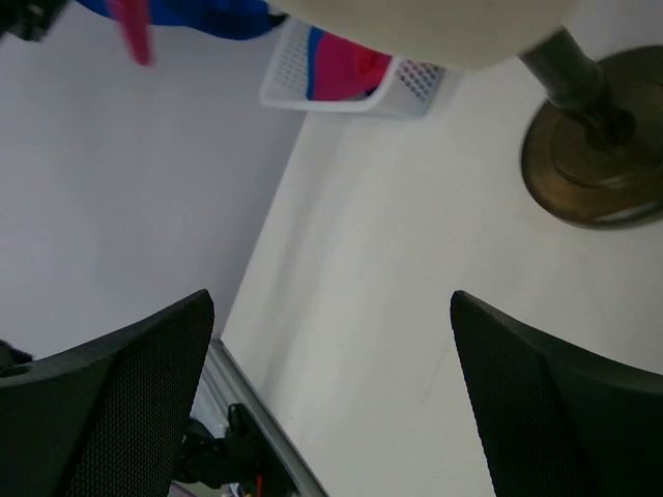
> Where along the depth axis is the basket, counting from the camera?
Approximately 46.4cm.
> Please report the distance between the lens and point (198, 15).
Approximately 50.9cm.
